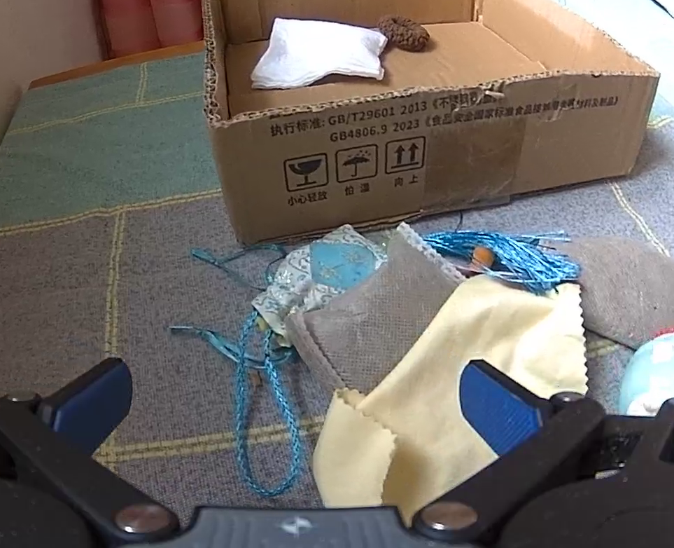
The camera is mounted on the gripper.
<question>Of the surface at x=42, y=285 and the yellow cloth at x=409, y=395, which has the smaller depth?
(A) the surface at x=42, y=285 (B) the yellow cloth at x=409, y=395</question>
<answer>(B)</answer>
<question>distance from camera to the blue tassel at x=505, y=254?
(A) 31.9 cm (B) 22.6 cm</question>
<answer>(B)</answer>
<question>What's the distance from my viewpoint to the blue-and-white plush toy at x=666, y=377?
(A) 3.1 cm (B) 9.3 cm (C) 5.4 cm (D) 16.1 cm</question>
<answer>(D)</answer>
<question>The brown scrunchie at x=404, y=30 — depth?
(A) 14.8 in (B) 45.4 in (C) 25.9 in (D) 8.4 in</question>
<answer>(A)</answer>
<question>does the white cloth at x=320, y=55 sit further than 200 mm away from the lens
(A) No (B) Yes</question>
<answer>(B)</answer>
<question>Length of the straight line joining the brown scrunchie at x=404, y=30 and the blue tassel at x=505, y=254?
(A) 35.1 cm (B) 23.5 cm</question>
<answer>(B)</answer>
